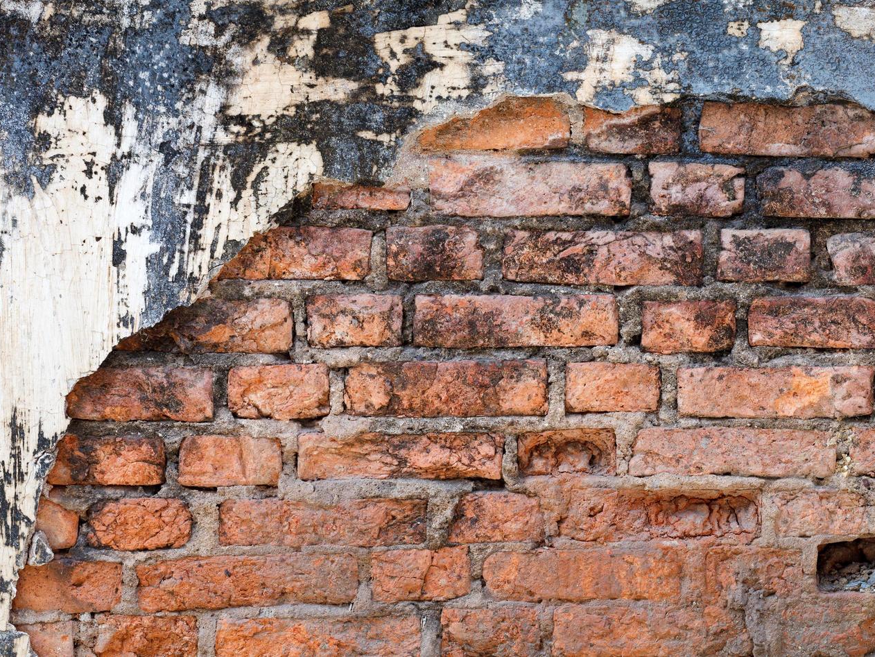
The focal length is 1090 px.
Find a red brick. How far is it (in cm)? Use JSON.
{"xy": [247, 582], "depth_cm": 112.6}
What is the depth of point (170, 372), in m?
1.108
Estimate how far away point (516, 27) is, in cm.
108.8
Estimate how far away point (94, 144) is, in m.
1.077
